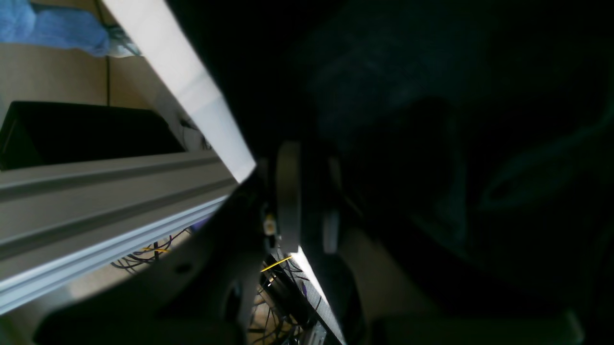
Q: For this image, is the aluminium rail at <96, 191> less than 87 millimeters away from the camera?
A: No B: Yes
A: A
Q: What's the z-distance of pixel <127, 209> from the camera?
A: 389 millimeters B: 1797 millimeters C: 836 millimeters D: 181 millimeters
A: D
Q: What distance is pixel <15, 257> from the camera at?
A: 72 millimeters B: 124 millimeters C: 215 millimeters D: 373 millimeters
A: B
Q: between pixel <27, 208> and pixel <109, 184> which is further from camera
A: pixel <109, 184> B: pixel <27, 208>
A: A
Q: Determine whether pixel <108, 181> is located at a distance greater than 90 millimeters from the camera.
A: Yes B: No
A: A
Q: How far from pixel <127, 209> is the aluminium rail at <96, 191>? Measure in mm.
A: 21 millimeters
